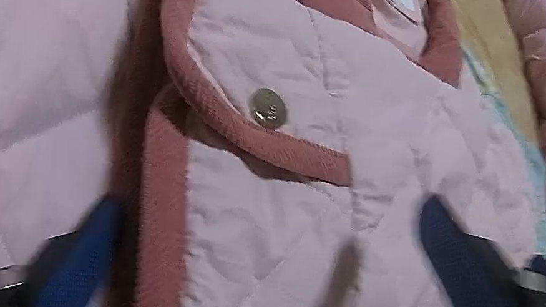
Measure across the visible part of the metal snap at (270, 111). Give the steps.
Physical size ≈ 1.4 cm
Opposite edges: (252, 94), (283, 124)
Apparent size = √((283 − 252)² + (124 − 94)²) = 43 px
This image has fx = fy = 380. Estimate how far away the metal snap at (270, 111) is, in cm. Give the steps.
Distance = focal length × physical size / apparent size = 380 × 1.4 / 43 = 12.4 cm
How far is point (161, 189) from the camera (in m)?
0.098
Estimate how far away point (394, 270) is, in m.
0.141
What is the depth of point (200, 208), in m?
0.103
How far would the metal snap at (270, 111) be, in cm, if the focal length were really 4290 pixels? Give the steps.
Distance = focal length × physical size / apparent size = 4290 × 1.4 / 43 = 139.7 cm
